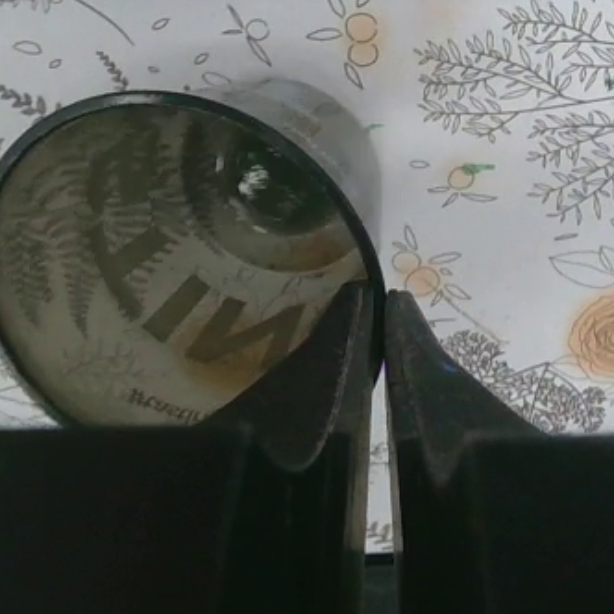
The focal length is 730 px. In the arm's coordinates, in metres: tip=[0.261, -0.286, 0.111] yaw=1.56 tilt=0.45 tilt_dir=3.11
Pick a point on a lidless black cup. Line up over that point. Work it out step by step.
Lidless black cup: pixel (167, 239)
Where the gripper would land: (378, 151)
Gap right in the image ≈ -0.061 m
Gap up in the image ≈ -0.014 m
Image right, in the arm's axes = (cos(yaw), sin(yaw)) = (cos(1.56), sin(1.56)) = (0.011, 1.000)
Image up, in the arm's axes = (-sin(yaw), cos(yaw)) = (-1.000, 0.011)
Move = gap right × image right + gap up × image up = -0.061 × (0.011, 1.000) + (-0.014) × (-1.000, 0.011) = (0.013, -0.061) m
Target = tip + move = (0.261, -0.286) + (0.013, -0.061) = (0.274, -0.347) m
Length of the move = √(0.013² + (-0.061)²) = 0.062 m
Lined up already (within 0.02 m)? 0.062 ≥ 0.02, so no
